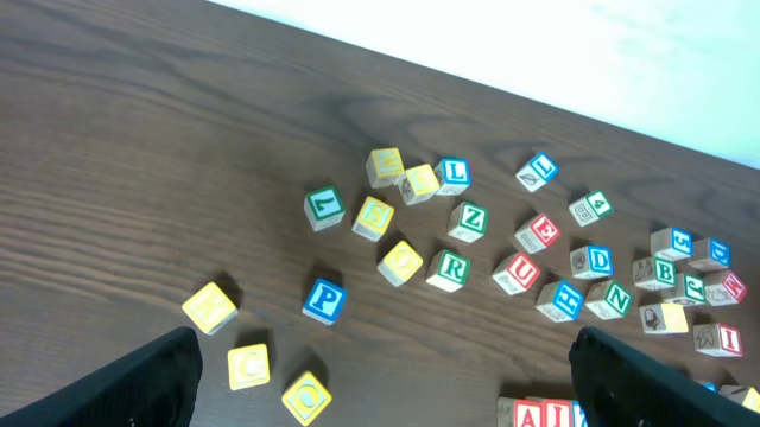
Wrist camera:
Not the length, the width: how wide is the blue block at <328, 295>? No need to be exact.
0.03 m
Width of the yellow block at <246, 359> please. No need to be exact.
0.03 m
